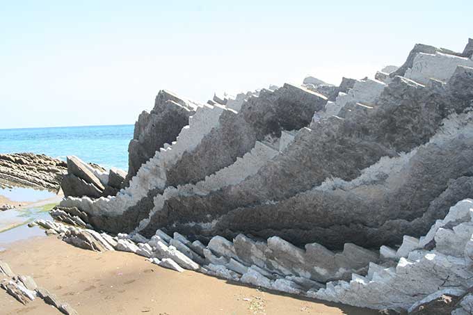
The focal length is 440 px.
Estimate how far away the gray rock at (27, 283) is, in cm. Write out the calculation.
Opposite edges: (22, 275), (35, 290)
Actual size ≈ 36.6 cm
Size in the image = √((35 − 22)² + (290 − 275)²) = 20 px
Distance from the camera = focal length × actual size / size in the image = 440 × 36.6 / 20 = 805.2 cm
